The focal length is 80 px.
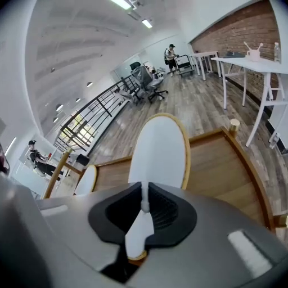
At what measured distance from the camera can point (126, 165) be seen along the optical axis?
11.64 inches

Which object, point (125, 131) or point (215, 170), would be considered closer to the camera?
point (215, 170)

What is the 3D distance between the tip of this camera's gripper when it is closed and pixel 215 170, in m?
0.166

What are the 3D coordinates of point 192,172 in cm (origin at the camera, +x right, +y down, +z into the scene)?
(11.2, 6.5, 17.6)

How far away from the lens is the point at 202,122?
1.047m

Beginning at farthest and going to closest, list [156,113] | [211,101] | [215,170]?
[156,113] → [211,101] → [215,170]

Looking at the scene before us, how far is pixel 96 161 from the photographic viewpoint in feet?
5.770

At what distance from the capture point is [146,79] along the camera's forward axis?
2.071 m

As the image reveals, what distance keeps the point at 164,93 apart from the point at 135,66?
118.3 cm

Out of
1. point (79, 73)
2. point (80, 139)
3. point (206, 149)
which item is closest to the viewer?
point (206, 149)

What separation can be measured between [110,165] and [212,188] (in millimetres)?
339

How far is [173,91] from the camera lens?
2164 mm

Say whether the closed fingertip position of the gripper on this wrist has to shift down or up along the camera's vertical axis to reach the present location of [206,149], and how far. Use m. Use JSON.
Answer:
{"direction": "up", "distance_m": 0.032}

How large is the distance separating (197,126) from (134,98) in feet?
7.726

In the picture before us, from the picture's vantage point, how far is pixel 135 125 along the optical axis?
189.5 centimetres

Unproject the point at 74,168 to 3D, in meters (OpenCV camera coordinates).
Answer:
(-0.373, 0.135, 0.378)

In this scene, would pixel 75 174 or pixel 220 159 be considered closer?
pixel 220 159

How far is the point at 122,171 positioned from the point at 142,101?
2967mm

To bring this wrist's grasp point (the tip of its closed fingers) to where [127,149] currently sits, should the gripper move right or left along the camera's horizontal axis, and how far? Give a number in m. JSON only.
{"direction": "left", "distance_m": 0.287}

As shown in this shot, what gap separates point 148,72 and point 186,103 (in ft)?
5.197

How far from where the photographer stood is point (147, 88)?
6.559ft

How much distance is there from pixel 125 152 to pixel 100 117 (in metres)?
2.203

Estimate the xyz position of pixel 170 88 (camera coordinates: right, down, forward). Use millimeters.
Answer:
(882, -1891, 2477)

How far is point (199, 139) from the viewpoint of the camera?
0.211 meters

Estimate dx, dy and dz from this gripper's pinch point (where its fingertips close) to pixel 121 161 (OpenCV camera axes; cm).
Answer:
(-7.9, 1.8, 20.3)

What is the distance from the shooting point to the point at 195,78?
7.067 ft

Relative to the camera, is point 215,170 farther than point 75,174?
No
